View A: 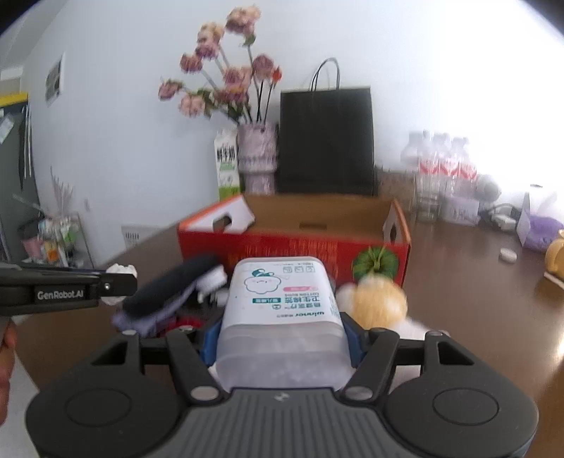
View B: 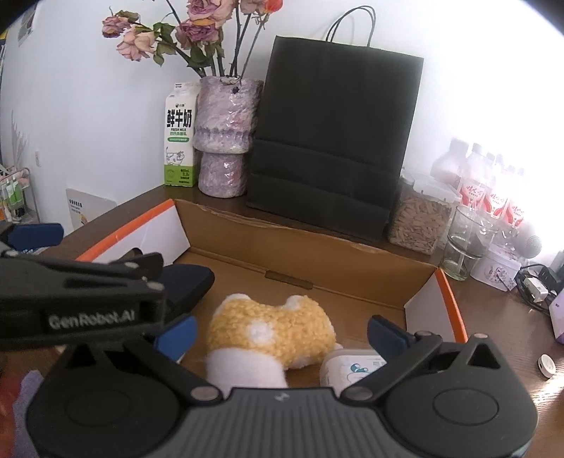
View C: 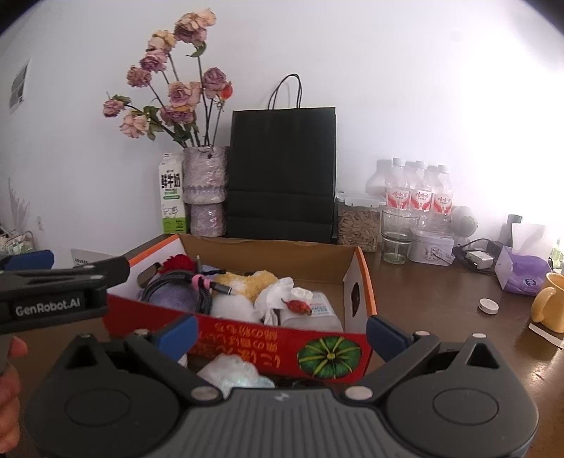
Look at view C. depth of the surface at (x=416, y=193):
581 mm
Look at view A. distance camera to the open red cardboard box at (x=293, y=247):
326 mm
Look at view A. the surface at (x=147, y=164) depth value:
1028 mm
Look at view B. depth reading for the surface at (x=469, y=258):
370 mm
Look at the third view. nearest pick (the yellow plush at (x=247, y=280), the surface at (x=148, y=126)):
the yellow plush at (x=247, y=280)
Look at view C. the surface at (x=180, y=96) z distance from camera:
464 mm
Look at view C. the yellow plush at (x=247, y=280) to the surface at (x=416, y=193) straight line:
486 mm
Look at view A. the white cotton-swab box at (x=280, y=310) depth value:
116 mm
